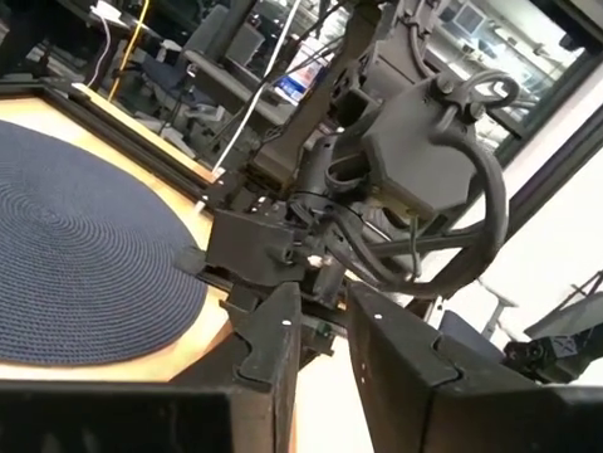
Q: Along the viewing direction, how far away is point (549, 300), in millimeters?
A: About 3302 mm.
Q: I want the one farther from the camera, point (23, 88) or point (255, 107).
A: Point (255, 107).
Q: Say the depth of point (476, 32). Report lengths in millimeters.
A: About 3825 mm.
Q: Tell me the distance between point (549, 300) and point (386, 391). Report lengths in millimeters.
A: About 3803 mm.
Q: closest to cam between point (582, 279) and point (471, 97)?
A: Point (471, 97).
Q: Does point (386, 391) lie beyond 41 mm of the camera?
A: Yes.
